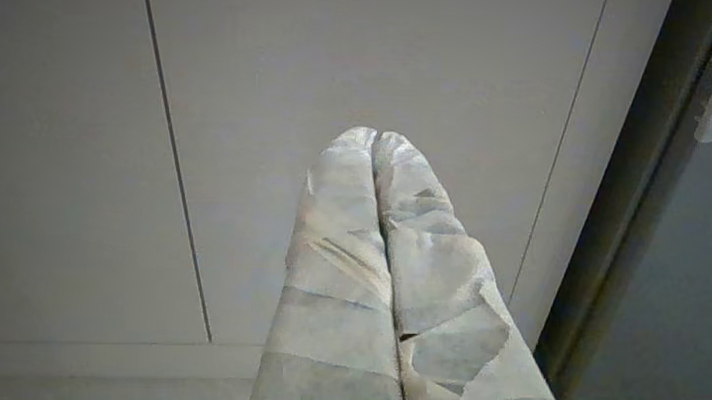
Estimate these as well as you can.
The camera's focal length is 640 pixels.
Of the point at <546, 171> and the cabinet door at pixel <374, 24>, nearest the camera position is the cabinet door at pixel <374, 24>.
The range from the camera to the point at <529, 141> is 927 millimetres.
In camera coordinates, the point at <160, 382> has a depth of 1263 millimetres.
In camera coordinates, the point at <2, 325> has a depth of 1160 millimetres.
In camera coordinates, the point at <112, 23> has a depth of 760 millimetres.
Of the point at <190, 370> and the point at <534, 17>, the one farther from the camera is the point at <190, 370>.
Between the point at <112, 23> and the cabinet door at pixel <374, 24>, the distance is 317 millimetres.
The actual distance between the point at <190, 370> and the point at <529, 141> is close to 795 millimetres.
